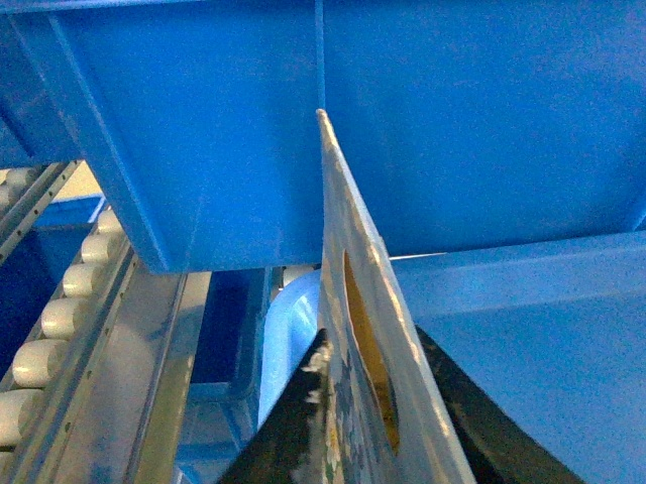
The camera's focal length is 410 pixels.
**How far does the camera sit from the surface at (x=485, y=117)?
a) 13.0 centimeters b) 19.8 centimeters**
b)

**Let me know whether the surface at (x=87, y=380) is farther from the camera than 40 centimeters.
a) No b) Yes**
a)

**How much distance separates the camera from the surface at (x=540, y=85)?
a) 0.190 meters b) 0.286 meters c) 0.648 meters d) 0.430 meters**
a)

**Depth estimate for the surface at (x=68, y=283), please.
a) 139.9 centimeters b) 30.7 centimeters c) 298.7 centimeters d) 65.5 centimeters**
b)

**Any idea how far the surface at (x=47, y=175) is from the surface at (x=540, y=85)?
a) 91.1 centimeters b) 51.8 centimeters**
b)

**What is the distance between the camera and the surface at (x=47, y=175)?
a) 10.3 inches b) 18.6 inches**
b)

